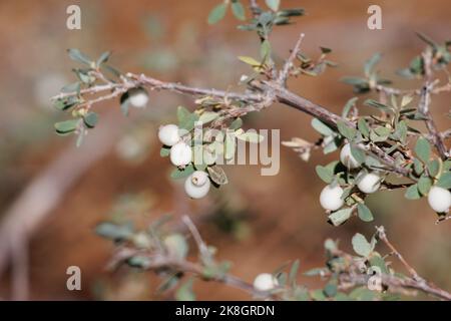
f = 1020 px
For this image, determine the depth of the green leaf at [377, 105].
11.8 inches.

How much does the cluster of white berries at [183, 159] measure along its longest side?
0.9 inches.

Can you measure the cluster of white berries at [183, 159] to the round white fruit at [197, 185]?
0.4 inches.

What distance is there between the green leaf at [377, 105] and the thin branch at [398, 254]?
1.7 inches.

